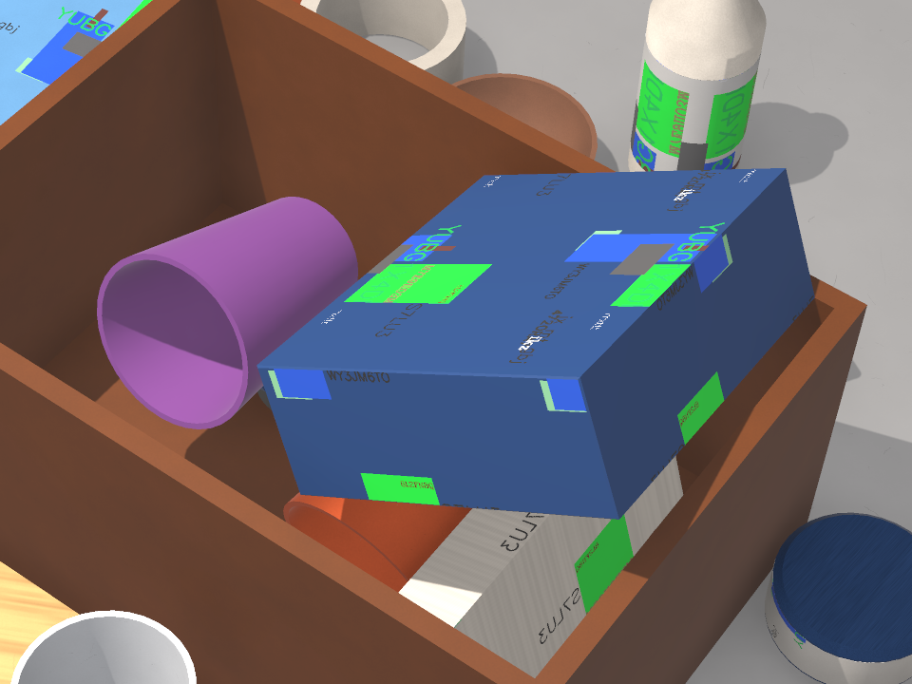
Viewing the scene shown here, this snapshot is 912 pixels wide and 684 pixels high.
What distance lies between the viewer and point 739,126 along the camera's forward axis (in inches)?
49.86

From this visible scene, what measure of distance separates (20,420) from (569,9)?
1.719ft

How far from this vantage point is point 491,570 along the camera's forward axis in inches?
40.01

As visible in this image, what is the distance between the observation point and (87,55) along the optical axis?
3.647 feet

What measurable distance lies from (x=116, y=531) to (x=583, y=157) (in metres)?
0.28

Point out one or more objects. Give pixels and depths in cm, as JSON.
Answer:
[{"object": "box", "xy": [542, 341], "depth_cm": 91.2}]

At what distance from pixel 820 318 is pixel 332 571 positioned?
0.858ft

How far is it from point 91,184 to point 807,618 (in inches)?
16.19

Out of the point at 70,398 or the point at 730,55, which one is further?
the point at 730,55

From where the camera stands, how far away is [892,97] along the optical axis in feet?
4.47

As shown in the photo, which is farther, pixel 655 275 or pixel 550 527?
pixel 550 527

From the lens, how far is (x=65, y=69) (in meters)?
1.32

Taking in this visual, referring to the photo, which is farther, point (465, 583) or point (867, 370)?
point (867, 370)

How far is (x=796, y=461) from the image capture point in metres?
1.07

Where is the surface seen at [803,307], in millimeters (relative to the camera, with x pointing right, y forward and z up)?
(154, 1023, 15)

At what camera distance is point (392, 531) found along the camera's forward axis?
103.3 cm

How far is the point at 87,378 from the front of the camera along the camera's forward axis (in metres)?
1.20

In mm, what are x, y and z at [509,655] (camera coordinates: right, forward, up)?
(24, 1040, -142)
